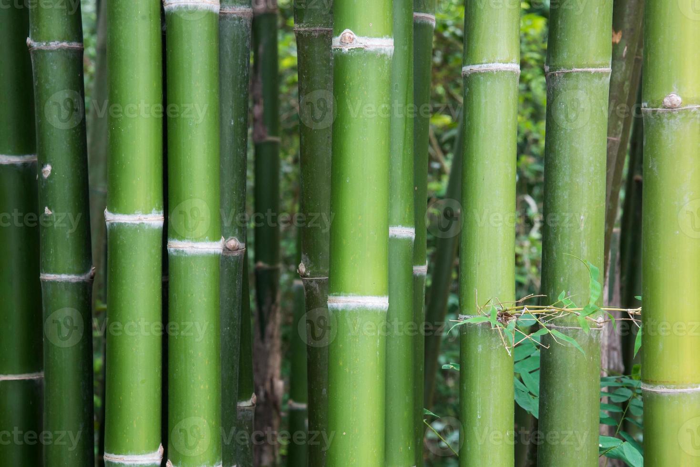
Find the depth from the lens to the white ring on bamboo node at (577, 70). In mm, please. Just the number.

1360

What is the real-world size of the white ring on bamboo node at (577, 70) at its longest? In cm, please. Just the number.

8.5

